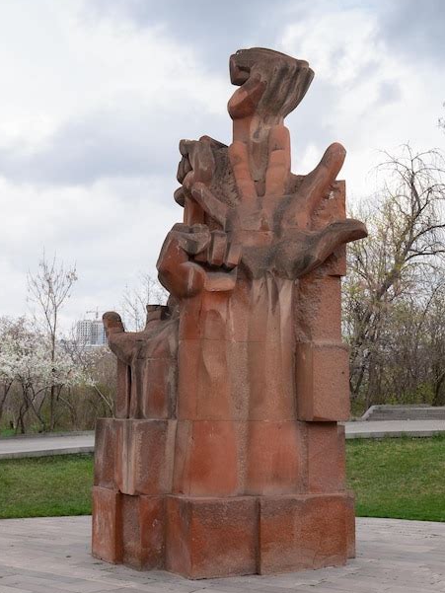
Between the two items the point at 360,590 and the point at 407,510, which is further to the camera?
the point at 407,510

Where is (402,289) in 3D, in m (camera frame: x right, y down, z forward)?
(6.00, -0.23, 28.97)

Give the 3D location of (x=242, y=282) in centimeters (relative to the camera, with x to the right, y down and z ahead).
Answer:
(16, -12, 725)

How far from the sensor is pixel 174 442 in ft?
23.3

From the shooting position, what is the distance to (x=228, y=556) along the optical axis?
21.8 ft

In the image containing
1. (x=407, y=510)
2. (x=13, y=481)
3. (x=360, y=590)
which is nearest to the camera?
(x=360, y=590)

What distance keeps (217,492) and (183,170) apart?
3.03m

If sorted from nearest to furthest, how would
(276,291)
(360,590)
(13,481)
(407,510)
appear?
(360,590) < (276,291) < (407,510) < (13,481)

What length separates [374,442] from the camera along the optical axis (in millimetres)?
16969

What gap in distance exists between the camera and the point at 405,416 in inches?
923

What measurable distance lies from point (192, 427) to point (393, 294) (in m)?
23.1

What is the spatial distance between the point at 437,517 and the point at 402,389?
19515 mm

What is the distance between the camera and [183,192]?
823 centimetres

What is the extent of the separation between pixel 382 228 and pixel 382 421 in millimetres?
8805

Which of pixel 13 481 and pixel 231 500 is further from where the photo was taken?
pixel 13 481

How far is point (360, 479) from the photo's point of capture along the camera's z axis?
14382mm

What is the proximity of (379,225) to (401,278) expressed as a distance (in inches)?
78.2

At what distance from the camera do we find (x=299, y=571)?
268 inches

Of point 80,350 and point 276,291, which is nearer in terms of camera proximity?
point 276,291

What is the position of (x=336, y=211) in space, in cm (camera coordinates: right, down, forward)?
(102, -75, 770)

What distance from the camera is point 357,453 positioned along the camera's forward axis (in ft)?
52.7

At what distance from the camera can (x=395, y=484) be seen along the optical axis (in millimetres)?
13797

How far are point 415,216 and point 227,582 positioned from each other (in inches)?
916
